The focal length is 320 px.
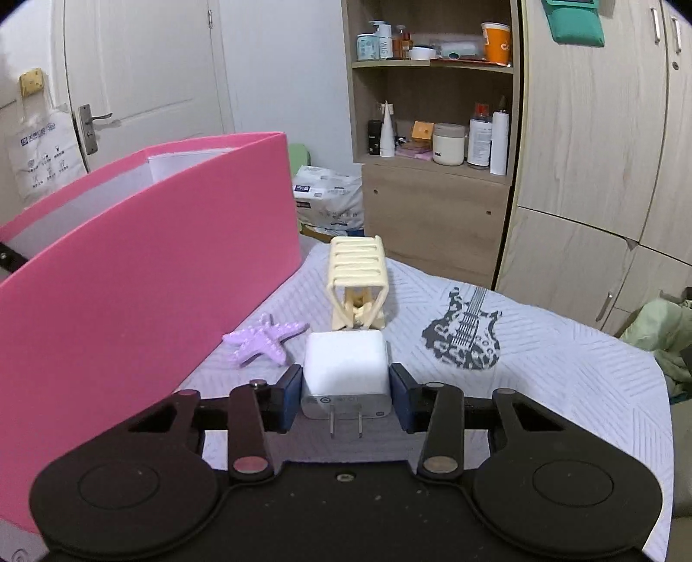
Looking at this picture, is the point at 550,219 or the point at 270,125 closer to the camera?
the point at 550,219

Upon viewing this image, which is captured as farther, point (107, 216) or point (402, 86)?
point (402, 86)

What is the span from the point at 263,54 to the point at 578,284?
1519mm

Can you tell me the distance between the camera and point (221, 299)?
0.19m

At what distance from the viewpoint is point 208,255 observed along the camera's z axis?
0.17 metres

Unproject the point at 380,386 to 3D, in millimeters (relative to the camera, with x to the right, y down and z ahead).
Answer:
(13, 33, 116)

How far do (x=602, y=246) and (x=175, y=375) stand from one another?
0.93 m

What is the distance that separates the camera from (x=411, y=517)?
0.04m

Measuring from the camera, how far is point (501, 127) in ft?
2.32

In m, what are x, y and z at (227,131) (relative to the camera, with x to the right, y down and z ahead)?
(-0.587, -0.827, 1.372)

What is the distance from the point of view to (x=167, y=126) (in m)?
1.08

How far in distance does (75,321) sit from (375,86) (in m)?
1.05

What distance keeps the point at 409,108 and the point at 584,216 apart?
0.69 metres

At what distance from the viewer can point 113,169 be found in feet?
0.81

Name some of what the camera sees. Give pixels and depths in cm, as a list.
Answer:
- white charger plug [345,372]: 12.2 cm
- pink box [143,268]: 13.4 cm
- purple starfish [264,340]: 18.5 cm
- white patterned tablecloth [541,368]: 16.2 cm

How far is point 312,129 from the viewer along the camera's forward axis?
1.26 m

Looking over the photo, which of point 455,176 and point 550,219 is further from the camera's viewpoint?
point 455,176

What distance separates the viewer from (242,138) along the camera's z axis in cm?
22.9
